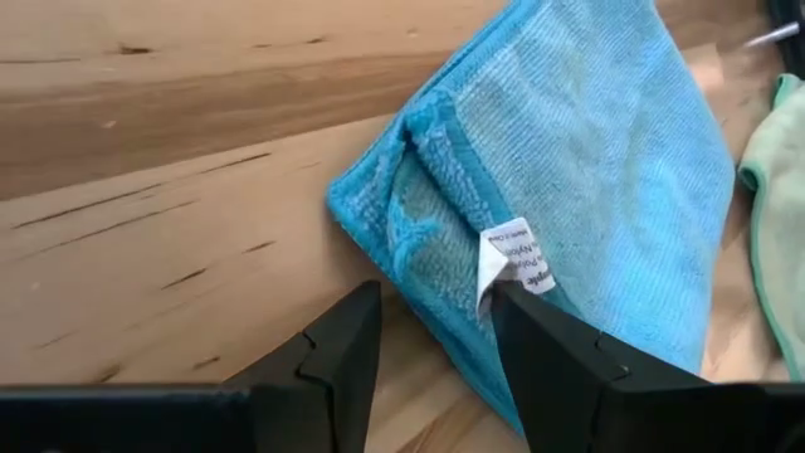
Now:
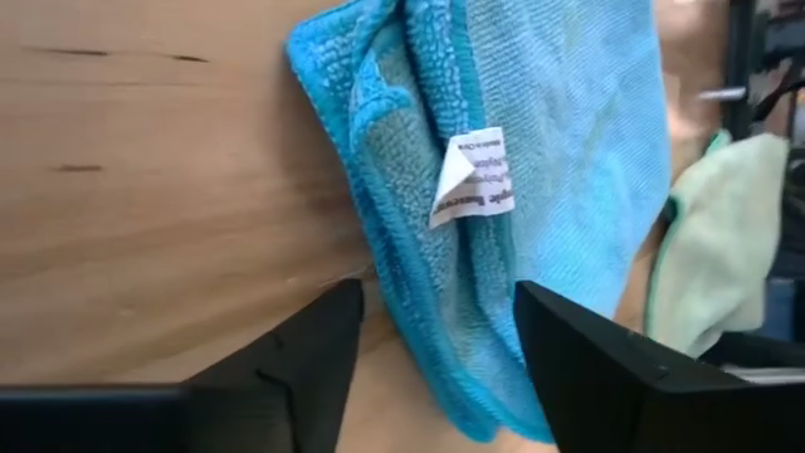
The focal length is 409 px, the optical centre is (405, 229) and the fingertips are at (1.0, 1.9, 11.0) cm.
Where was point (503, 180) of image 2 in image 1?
[537, 264]
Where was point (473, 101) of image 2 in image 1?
[492, 200]
